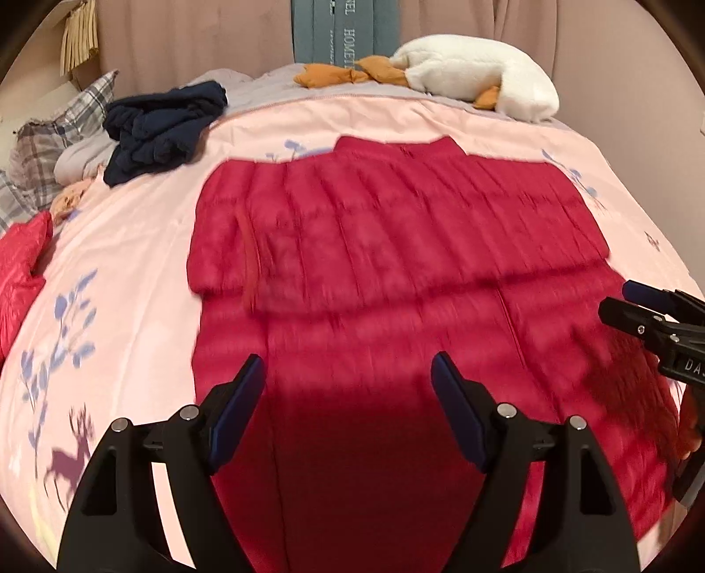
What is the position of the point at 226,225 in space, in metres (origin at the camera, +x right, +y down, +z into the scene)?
(-0.105, -0.052, 0.210)

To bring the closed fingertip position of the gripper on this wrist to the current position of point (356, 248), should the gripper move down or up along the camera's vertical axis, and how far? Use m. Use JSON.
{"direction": "up", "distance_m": 0.060}

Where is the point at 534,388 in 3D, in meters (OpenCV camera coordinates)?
(0.111, 0.061, 0.126)

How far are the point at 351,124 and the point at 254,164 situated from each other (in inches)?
11.32

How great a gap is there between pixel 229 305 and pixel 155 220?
0.24 meters

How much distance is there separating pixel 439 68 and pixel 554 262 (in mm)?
596

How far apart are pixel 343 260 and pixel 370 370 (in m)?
0.07

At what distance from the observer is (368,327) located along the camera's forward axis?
16.6cm

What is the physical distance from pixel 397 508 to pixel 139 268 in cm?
32.3

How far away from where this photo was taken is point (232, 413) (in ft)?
0.25

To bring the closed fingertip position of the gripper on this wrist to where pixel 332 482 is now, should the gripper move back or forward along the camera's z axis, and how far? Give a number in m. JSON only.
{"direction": "back", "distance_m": 0.021}

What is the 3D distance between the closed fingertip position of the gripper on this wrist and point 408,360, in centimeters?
4.0

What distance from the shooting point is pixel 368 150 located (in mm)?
329

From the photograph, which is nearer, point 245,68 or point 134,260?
point 134,260

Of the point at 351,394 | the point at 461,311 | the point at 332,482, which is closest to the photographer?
the point at 332,482

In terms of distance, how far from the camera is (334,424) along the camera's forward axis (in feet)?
0.43

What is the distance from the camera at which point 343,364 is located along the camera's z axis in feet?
0.50

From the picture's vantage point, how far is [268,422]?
0.13 meters

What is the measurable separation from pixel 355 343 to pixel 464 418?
91 millimetres

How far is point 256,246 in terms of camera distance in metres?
0.19

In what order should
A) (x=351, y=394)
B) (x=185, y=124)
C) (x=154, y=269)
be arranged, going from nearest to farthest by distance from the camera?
(x=351, y=394) → (x=154, y=269) → (x=185, y=124)

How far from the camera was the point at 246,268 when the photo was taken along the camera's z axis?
0.613 feet

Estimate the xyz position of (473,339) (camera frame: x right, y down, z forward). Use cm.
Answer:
(7.7, 3.3, 15.6)

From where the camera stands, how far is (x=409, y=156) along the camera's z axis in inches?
13.13

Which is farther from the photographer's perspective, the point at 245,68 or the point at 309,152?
the point at 245,68

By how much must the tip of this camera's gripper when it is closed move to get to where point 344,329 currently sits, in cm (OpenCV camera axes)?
(-0.3, -0.8, 3.5)

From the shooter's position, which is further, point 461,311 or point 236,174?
point 236,174
